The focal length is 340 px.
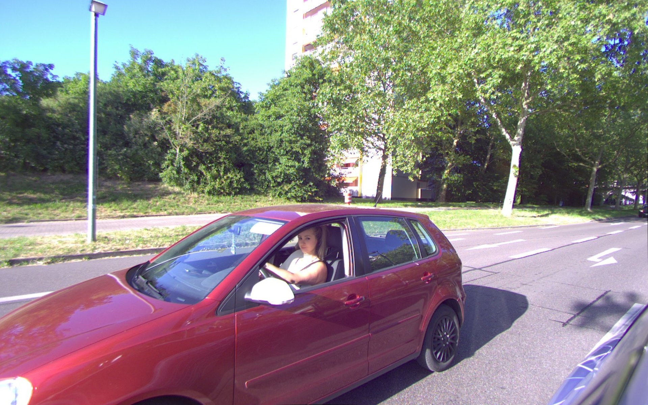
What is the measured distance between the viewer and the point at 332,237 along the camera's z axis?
3944 millimetres

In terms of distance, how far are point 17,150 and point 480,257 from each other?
21.4m

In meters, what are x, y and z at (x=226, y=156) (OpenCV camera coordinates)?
(-5.90, -2.56, 21.18)

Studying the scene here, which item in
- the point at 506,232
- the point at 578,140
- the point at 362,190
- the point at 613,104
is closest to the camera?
the point at 506,232

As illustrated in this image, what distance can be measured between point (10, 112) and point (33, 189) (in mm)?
4014

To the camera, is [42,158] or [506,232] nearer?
[506,232]

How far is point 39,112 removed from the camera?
1749 cm

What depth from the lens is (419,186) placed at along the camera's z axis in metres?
49.6

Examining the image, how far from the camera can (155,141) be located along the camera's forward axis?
64.1ft

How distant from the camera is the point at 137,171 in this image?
1904cm

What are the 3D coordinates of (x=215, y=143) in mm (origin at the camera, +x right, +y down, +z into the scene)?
(-6673, -3355, 21398)

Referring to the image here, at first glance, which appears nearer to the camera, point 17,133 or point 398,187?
point 17,133

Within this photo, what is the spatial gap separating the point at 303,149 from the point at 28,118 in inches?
592

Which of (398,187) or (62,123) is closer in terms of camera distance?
(62,123)

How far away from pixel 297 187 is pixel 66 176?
12630 millimetres

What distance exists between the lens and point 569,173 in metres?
48.1

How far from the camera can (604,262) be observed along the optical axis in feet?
27.7

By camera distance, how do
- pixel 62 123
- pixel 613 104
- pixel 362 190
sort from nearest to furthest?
pixel 62 123 < pixel 613 104 < pixel 362 190

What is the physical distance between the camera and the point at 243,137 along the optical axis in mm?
22073

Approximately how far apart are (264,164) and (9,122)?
13.0m

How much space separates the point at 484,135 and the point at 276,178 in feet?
84.8

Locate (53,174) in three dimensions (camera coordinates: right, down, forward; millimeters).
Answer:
(-13877, -1212, 17457)

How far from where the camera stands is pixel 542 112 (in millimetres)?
24496
